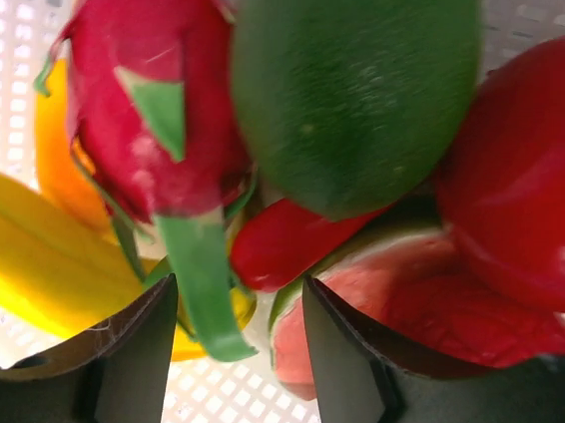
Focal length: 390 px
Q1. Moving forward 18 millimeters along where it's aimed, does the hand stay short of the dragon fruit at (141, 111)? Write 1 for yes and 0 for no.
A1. 1

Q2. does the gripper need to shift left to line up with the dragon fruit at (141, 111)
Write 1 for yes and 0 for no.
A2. 1

